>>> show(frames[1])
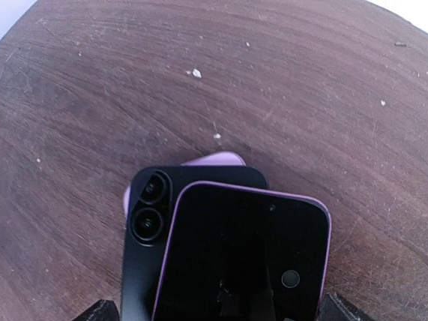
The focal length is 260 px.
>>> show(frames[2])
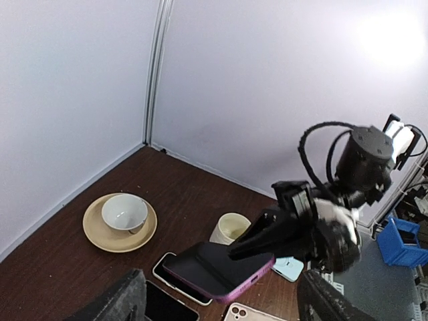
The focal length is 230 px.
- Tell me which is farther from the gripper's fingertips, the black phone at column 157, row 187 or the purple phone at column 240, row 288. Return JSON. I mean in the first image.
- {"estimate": "black phone"}
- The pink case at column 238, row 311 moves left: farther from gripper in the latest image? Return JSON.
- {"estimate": false}
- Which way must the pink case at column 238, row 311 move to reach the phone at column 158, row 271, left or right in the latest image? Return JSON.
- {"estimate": "left"}
